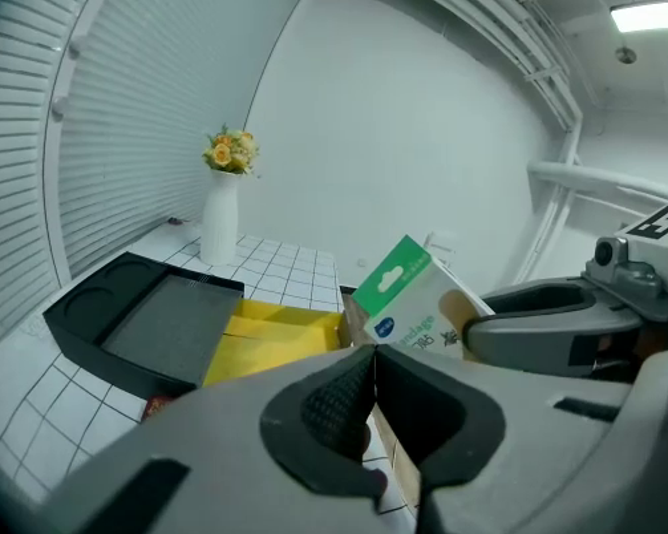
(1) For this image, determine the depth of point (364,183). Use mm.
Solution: 1467
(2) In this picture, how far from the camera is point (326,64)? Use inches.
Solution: 39.3
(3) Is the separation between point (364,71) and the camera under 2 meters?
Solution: Yes
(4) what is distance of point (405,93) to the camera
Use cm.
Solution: 113.8
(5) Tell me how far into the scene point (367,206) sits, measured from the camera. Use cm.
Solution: 156.1
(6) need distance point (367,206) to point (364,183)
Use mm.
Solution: 186
